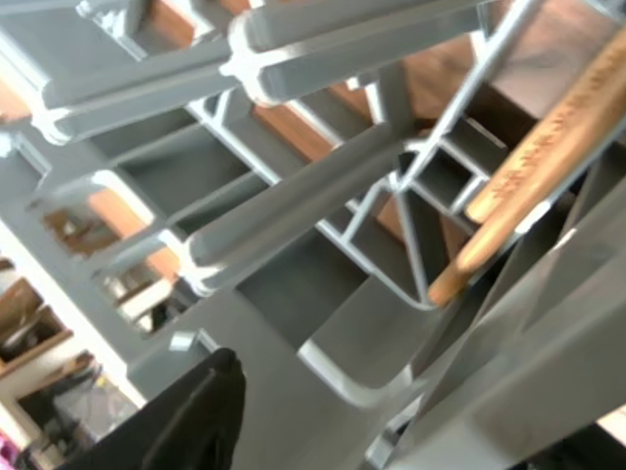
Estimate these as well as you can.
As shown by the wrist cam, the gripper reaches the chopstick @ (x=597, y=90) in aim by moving up.
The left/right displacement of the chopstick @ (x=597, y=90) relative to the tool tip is 5 centimeters right.
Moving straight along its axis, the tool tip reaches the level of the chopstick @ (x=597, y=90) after 4 centimeters.
